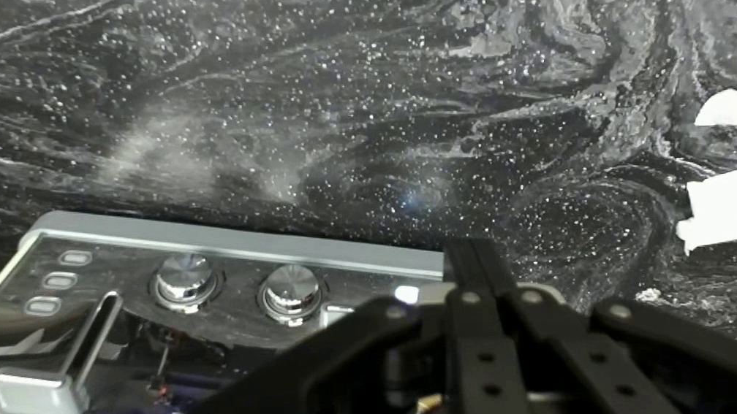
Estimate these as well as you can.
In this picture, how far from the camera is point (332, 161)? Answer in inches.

approximately 11.9 in

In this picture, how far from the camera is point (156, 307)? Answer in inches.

approximately 10.8 in

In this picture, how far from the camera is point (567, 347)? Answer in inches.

approximately 3.9 in

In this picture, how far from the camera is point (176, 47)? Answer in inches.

approximately 10.5 in

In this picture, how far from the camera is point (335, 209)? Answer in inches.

approximately 12.6 in

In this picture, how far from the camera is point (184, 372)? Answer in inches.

approximately 9.9 in

